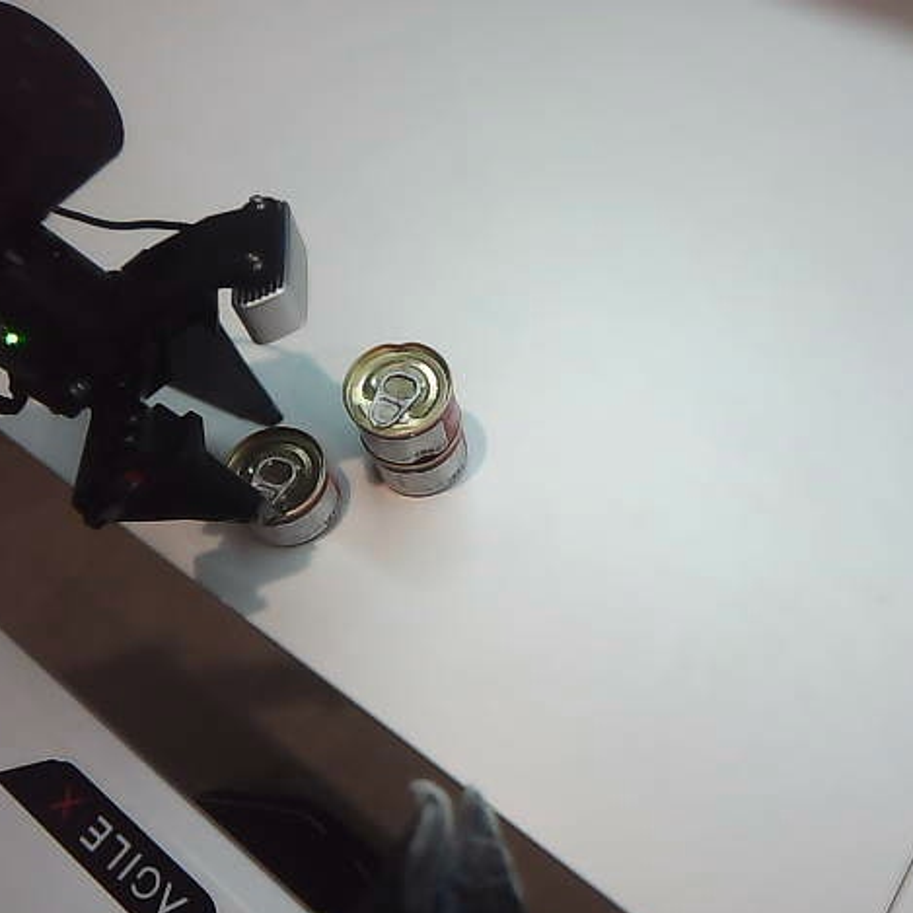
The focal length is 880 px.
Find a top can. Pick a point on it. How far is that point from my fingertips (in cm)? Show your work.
Where the fingertips would meet: at (457, 809), depth ~ 9.6 cm
Top can: at (398, 388), depth ~ 43.8 cm
Forward = object depth - fingertip depth = 43.8 - 9.6 = 34.2 cm
Right of the fingertips ~ -6.2 cm
Down from the fingertips ~ -7.5 cm
Straight-line distance = sqrt(forward**2 + right**2 + down**2) = sqrt(34.2**2 + (-6.2)**2 + (-7.5)**2) = 35.6 cm
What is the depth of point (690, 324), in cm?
53.4
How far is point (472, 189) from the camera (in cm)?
59.3
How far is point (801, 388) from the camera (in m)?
0.510
